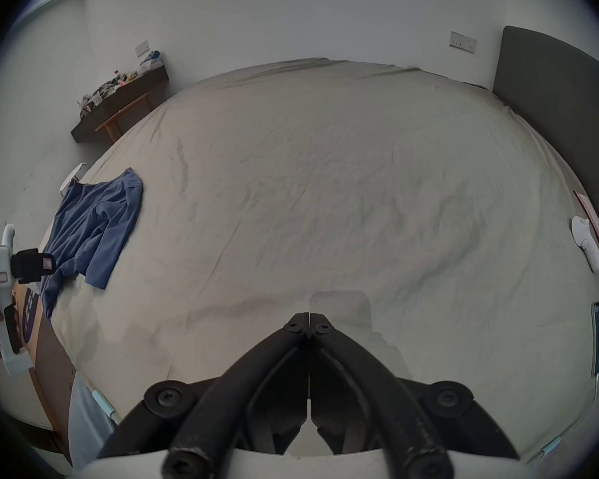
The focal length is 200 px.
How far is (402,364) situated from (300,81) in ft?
2.709

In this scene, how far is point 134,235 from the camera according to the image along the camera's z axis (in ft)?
0.864

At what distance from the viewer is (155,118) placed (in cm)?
65.2

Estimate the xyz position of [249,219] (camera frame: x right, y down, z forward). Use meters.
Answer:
(-0.063, -0.025, 0.247)

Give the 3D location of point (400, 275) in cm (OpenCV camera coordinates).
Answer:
(10.0, 3.6, 18.3)

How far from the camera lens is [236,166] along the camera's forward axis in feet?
1.030

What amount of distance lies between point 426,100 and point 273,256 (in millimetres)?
633

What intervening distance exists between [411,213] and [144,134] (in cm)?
88.3

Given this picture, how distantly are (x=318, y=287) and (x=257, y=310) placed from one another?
0.204ft

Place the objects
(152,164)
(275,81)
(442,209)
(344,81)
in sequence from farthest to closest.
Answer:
1. (275,81)
2. (344,81)
3. (152,164)
4. (442,209)

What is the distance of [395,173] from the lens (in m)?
0.262

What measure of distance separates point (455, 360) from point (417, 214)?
0.559ft

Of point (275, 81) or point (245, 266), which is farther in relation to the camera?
point (275, 81)

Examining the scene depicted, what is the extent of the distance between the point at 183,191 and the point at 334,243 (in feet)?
0.865

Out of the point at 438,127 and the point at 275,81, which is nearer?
the point at 438,127

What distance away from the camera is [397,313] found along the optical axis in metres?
0.164

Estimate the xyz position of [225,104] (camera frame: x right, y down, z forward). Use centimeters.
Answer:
(-24.4, -43.0, 53.2)

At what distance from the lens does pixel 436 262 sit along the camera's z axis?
0.600ft

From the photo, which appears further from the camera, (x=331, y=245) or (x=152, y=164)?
(x=152, y=164)

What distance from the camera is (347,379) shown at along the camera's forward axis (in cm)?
6.0

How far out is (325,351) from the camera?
77 millimetres

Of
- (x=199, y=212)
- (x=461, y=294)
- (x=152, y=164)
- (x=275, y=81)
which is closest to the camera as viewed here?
(x=461, y=294)

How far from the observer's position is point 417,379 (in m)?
0.127
